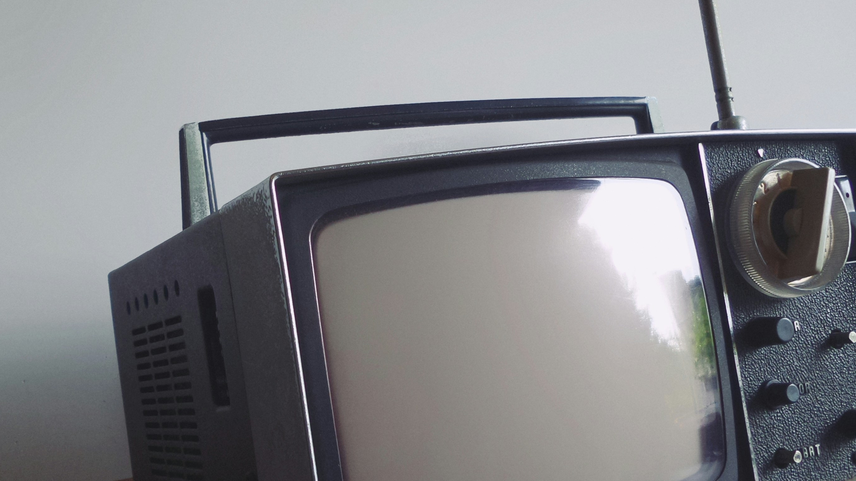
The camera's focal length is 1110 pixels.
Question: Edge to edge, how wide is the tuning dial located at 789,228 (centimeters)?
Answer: Roughly 3.7 centimeters

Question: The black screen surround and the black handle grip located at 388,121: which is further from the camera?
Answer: The black handle grip

